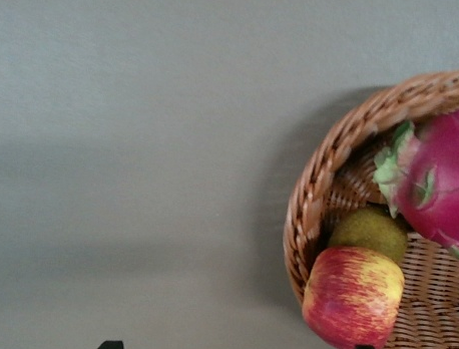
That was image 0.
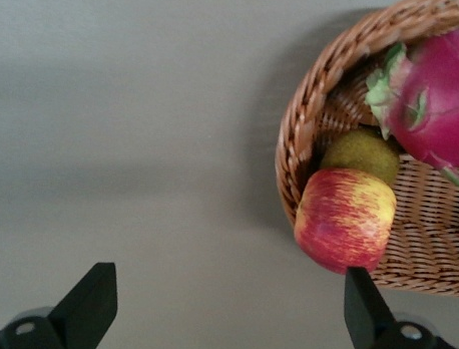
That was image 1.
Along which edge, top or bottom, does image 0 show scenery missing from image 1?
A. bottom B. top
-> B. top
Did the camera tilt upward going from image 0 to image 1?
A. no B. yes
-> A. no
